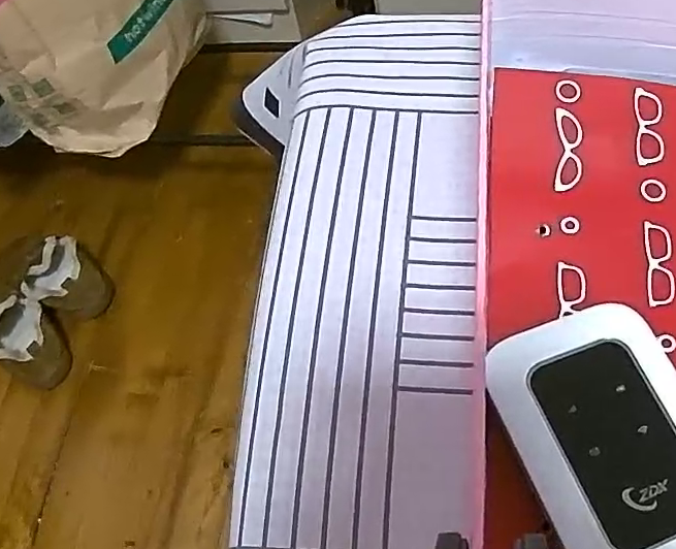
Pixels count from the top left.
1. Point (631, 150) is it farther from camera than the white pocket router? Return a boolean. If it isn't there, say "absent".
true
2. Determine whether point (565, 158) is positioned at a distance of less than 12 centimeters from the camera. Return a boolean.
false
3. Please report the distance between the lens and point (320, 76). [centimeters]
That's 36.1 centimeters.
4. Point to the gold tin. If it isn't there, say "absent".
absent
